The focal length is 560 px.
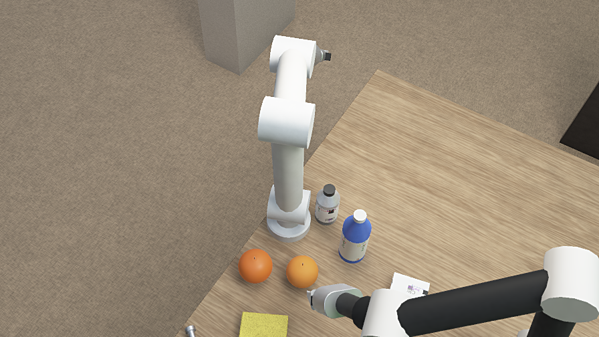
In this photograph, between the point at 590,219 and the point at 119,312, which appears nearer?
the point at 590,219

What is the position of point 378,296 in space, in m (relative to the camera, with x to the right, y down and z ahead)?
(0.137, 0.222, 0.977)

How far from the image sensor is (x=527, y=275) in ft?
2.904

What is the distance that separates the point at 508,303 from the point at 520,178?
0.785 m

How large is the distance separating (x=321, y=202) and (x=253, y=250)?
20.6 cm

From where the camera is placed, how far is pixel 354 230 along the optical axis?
1304 millimetres

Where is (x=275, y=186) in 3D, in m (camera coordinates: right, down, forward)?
(-0.055, 0.042, 1.280)

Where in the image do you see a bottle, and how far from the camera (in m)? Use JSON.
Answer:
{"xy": [354, 237], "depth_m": 1.311}

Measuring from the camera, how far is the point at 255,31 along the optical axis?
2.903 meters

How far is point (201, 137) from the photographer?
2.737 meters

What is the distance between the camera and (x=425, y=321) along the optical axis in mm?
925

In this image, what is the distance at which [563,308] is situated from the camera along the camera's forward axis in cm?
84.8

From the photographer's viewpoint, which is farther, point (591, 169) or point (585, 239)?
point (591, 169)

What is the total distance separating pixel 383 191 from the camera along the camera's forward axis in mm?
1544

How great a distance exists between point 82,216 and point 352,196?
4.745 feet

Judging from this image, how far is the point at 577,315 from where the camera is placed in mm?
850

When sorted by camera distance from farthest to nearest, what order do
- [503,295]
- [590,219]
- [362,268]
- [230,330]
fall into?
1. [590,219]
2. [362,268]
3. [230,330]
4. [503,295]

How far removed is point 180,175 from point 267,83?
0.701 meters
